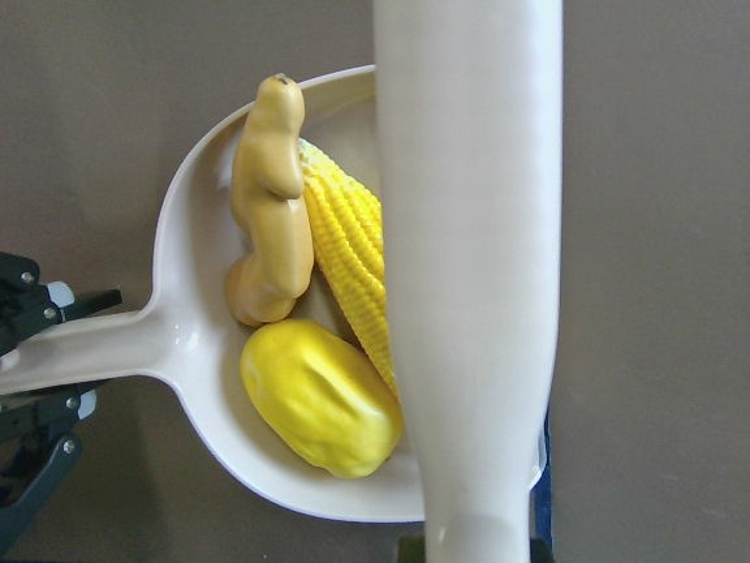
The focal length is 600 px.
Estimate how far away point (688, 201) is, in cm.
29.8
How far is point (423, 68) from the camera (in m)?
0.103
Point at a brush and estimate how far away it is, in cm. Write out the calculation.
Pixel: (475, 265)
Opposite edges: (386, 250), (560, 250)
Span in the image = 560 - 386 = 174 px
True span: about 3.2 cm
Depth = focal length * true span / span in the image = 600 * 3.2 / 174 = 11.0 cm
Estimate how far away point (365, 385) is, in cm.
29.4
